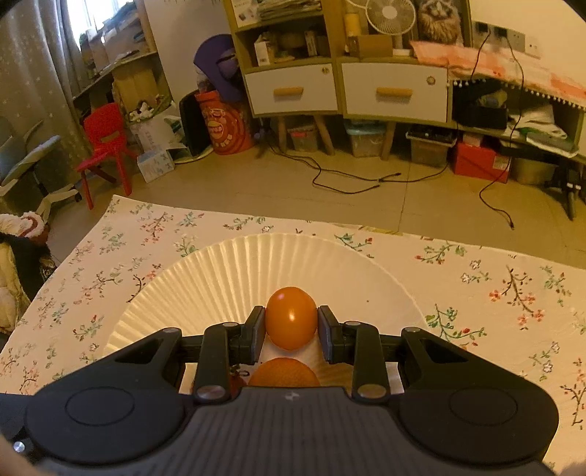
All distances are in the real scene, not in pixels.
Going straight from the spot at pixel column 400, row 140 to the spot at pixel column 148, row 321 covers 105.1 cm.
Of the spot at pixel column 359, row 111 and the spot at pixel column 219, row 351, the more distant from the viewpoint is the spot at pixel column 359, row 111.
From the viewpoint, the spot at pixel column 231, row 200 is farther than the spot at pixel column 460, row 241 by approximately 33.0 cm.
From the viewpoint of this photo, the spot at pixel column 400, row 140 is 94.4 cm away.
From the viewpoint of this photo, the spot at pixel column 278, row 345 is 13.9 cm away.
